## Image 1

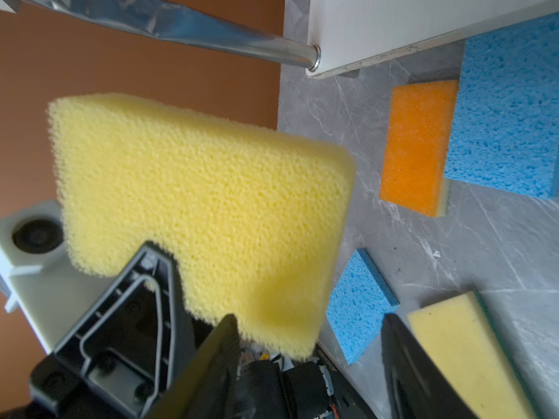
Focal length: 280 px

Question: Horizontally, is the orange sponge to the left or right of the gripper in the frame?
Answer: right

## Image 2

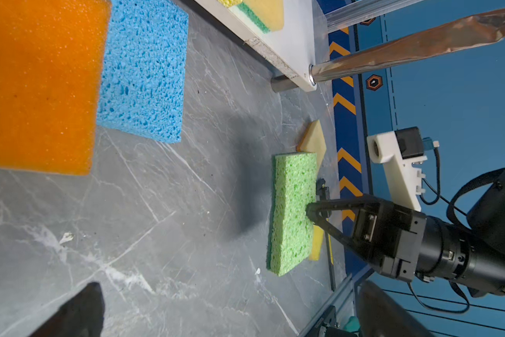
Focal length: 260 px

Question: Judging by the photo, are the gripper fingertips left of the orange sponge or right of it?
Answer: right

